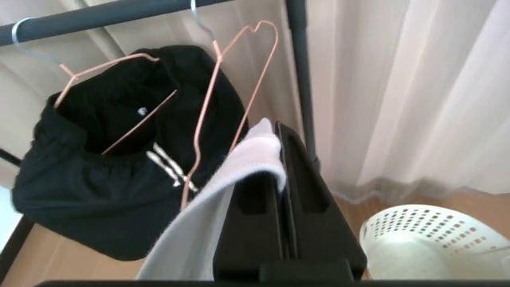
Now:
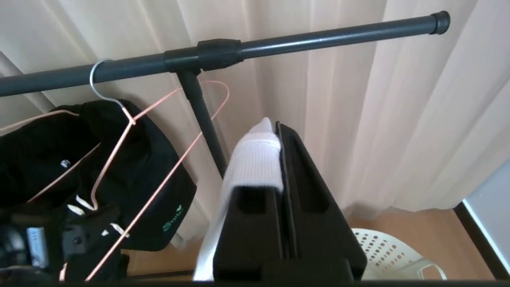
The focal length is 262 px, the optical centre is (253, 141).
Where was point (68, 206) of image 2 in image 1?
[147, 152]
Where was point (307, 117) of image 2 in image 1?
[392, 74]
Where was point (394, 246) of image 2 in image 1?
[472, 229]
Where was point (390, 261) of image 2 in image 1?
[464, 245]
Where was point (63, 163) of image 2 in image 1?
[141, 110]
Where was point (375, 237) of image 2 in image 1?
[449, 217]
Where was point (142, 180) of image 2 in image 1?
[211, 134]
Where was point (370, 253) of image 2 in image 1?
[439, 234]
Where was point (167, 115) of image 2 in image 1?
[236, 68]
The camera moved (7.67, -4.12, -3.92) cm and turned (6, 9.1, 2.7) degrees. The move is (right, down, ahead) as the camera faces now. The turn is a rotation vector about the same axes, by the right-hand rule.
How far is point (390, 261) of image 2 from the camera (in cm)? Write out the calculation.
In image 1: (464, 245)
Lens distortion: small
With the camera's turn undone = (464, 245) rotated by (-6, -9.1, -2.7) degrees = (415, 256)
Shift in x = 415 - 390 = 25 px
Pixels from centre = 415 - 253 = 162 px
Depth = (focal length * move right - pixels from centre * move ahead) / shift = (262 * 7.67 - 162 * (-3.92)) / 25 = (2009.54 - (-635.04)) / 25 = 2644.58 / 25 = 105.8 cm
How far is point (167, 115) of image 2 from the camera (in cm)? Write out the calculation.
In image 1: (236, 68)
Lens distortion: small
With the camera's turn undone = (236, 68) rotated by (-6, -9.1, -2.7) degrees = (191, 97)
Shift in x = 191 - 167 = 24 px
Pixels from centre = 191 - 253 = -62 px
Depth = (focal length * move right - pixels from centre * move ahead) / shift = (262 * 7.67 - (-62) * (-3.92)) / 24 = (2009.54 - 243.04) / 24 = 1766.5 / 24 = 73.6 cm
